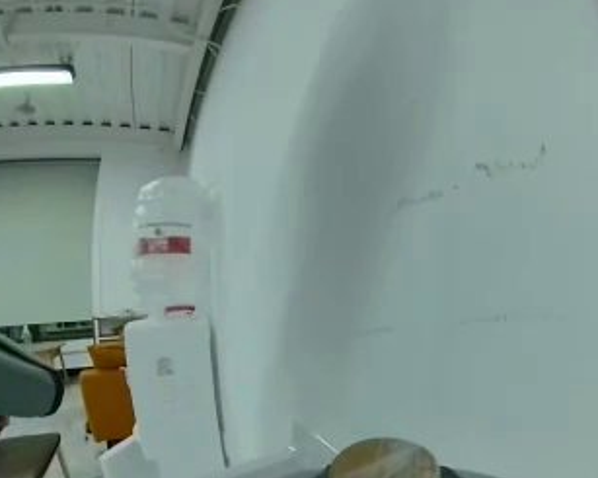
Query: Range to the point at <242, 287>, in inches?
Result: 25.3 inches
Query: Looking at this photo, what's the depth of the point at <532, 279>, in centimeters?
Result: 11.0 centimeters
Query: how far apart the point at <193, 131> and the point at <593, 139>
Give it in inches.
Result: 153.2 inches
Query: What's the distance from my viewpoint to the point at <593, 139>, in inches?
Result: 3.7 inches
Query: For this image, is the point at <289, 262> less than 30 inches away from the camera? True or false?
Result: true
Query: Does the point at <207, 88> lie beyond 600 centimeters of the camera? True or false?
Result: false
